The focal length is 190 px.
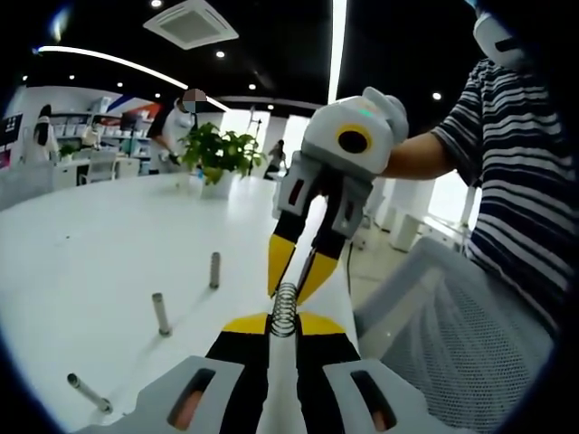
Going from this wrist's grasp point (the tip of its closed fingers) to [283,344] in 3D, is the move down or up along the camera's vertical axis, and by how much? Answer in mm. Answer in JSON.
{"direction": "down", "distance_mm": 83}

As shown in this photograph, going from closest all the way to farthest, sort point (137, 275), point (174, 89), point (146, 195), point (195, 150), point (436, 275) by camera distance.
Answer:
point (436, 275) → point (137, 275) → point (146, 195) → point (195, 150) → point (174, 89)

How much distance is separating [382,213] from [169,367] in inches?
194.32

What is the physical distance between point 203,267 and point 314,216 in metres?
0.61

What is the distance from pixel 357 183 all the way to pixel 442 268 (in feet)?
0.58

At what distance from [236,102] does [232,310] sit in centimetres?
557.4

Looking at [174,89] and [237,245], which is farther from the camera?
[174,89]

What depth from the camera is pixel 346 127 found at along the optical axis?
121 millimetres

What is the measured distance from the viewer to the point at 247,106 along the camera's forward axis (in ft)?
14.63

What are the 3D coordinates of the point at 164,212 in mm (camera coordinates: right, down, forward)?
(-371, -34, 498)

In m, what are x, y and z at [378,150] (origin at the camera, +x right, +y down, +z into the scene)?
(0.071, -0.057, 0.128)

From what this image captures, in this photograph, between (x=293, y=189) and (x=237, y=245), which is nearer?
(x=293, y=189)

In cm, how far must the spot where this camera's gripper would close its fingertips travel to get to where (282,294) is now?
2.6

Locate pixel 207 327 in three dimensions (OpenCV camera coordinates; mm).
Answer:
(-93, 123, 189)

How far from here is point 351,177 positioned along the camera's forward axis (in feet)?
0.56

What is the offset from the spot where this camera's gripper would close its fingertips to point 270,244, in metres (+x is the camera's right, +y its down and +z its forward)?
(-0.016, -0.043, 0.031)

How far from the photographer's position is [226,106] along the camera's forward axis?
175.27 inches

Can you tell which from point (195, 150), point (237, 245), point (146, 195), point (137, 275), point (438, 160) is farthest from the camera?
point (195, 150)

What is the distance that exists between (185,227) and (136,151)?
4.22m

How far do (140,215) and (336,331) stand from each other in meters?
0.57

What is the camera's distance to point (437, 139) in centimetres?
25.4

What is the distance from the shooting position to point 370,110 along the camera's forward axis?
117 mm

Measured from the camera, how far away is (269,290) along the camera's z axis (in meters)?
0.14

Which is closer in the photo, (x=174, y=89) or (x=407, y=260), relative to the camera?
(x=407, y=260)

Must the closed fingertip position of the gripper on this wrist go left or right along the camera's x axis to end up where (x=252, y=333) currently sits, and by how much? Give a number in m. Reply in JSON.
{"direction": "left", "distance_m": 0.019}

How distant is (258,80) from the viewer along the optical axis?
10.997 ft

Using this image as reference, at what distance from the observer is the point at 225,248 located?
1.291 feet
